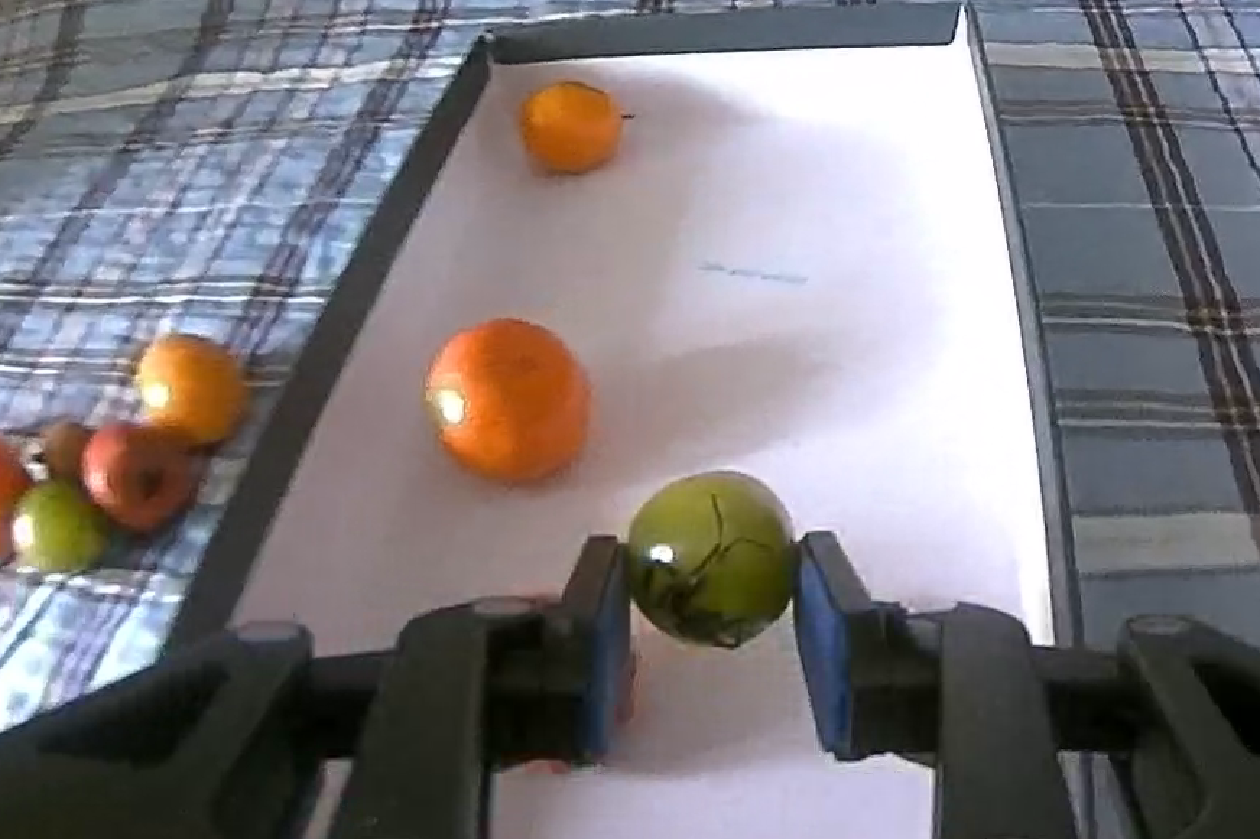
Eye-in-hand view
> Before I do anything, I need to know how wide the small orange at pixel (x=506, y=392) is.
approx. 4 cm
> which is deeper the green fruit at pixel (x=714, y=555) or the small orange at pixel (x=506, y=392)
the small orange
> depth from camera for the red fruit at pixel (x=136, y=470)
approx. 27 cm
